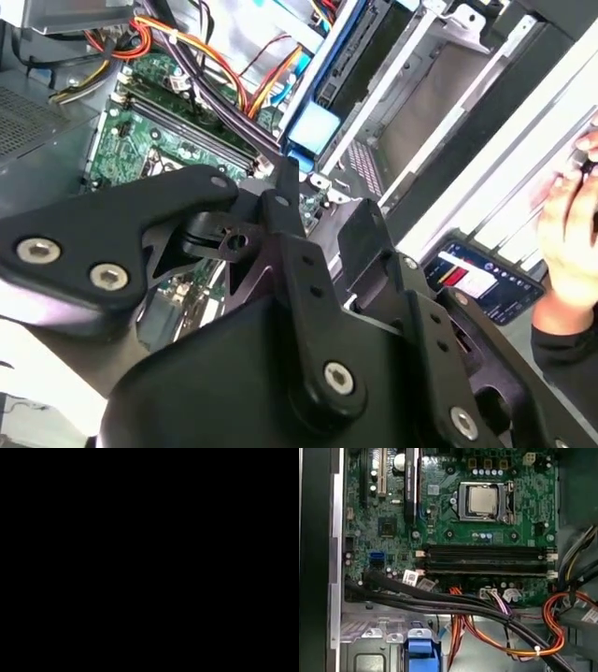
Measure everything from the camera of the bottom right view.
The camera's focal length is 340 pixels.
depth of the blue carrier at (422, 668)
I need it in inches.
roughly 9.2 inches

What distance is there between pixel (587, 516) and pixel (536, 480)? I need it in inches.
roughly 3.1 inches

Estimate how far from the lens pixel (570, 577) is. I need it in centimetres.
roughly 40.2 centimetres

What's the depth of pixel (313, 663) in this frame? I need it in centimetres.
roughly 20.7 centimetres

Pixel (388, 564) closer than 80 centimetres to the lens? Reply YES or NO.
YES

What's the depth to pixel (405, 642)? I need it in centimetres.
roughly 23.9 centimetres

